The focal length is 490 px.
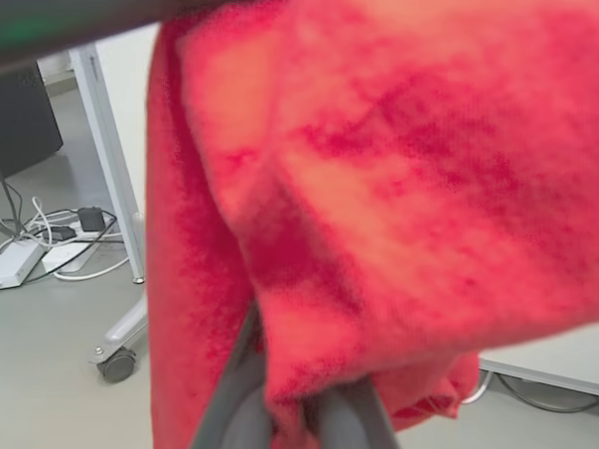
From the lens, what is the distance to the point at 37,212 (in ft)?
4.918

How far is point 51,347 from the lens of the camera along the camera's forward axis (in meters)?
0.929

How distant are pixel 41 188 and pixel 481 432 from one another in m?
1.624

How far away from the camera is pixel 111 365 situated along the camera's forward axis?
0.815 metres

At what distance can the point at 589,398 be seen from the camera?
2.355 ft

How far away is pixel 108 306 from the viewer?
104.0cm

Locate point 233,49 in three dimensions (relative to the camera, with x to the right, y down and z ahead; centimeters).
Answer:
(-1.2, -3.1, 8.9)

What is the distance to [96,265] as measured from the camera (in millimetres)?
1203

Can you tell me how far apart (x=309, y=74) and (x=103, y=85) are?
780 mm

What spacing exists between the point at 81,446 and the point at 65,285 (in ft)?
1.671

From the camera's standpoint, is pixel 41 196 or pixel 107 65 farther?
pixel 41 196

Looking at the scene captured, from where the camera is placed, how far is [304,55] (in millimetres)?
82

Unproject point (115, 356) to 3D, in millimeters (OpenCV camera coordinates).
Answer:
(-318, 227, 818)

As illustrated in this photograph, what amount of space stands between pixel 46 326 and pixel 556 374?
950 millimetres

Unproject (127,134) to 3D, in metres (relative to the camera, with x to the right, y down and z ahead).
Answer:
(-0.279, -0.144, 0.800)

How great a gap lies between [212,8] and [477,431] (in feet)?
2.428

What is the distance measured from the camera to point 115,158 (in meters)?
0.839

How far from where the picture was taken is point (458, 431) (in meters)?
0.685
